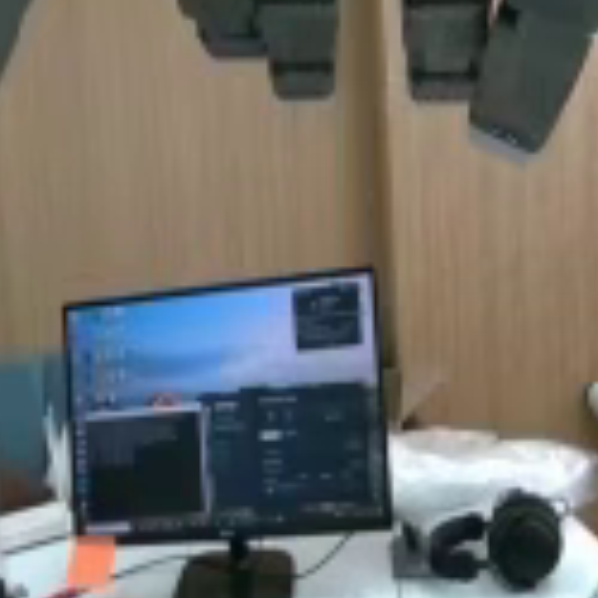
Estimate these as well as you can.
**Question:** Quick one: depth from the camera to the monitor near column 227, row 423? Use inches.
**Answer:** 43.0 in.

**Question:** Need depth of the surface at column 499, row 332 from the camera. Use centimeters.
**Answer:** 263.9 cm.

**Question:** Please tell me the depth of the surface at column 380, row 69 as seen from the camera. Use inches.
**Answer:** 103.6 in.

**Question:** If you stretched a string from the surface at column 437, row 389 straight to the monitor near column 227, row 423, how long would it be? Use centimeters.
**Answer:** 166.7 cm.

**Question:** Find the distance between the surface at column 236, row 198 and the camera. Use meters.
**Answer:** 2.777 m.

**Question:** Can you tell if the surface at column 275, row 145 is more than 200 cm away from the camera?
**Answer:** Yes.

